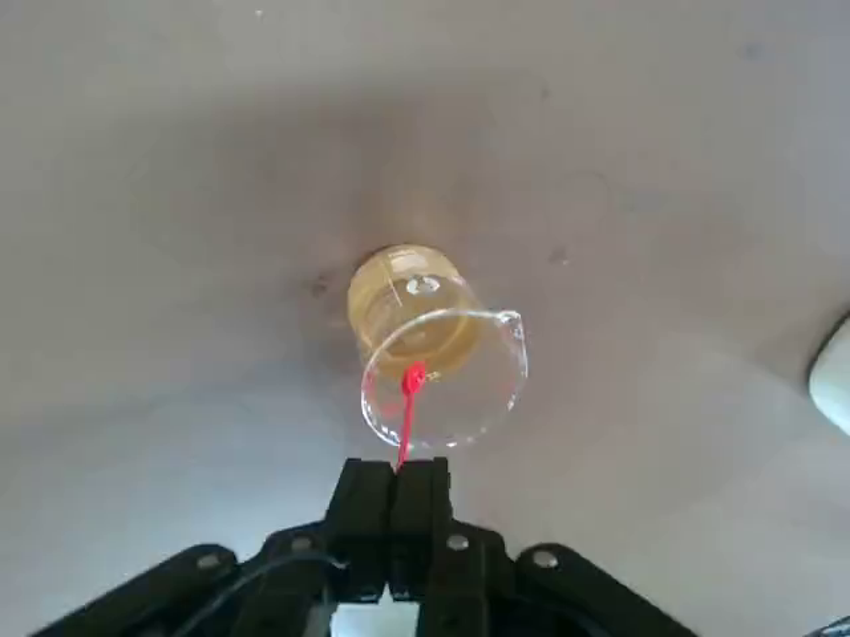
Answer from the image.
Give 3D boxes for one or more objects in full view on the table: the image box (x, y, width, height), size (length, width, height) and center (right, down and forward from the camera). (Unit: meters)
clear glass beaker: [348, 246, 179, 209]; [0.078, 0.075, 0.091]; [0.000, 0.009, 0.275] m

